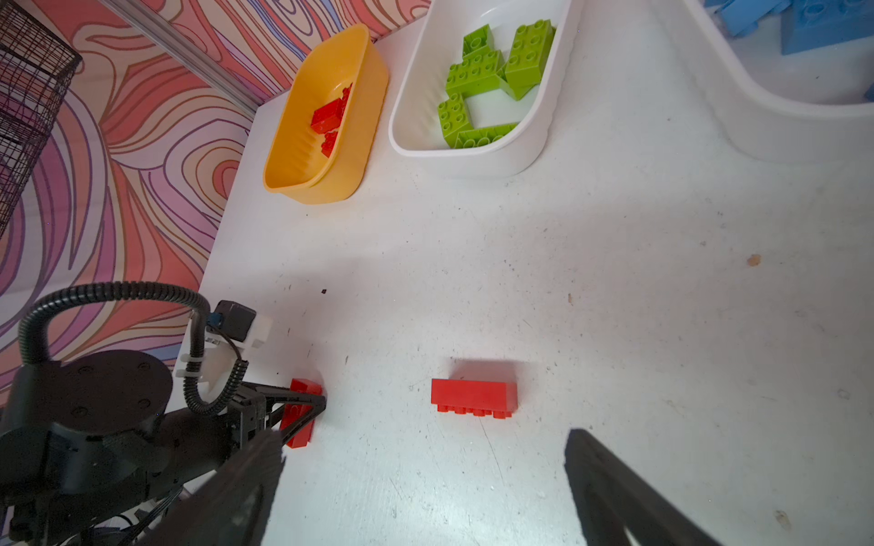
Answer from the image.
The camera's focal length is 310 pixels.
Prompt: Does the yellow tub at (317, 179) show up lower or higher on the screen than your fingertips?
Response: Higher.

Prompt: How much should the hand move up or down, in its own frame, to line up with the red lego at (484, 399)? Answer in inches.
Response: Down: 3.9 inches.

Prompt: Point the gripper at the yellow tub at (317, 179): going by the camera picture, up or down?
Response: Up.

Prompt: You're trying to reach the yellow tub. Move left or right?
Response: Left.

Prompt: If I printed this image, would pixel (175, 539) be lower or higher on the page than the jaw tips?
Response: Lower.

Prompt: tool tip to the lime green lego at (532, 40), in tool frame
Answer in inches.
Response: Right: 4.3 inches, then up: 5.5 inches, then forward: 11.0 inches.

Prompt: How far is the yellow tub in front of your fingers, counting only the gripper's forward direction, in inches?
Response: 12.9 inches.

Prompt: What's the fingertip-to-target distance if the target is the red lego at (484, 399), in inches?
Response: 6.0 inches.

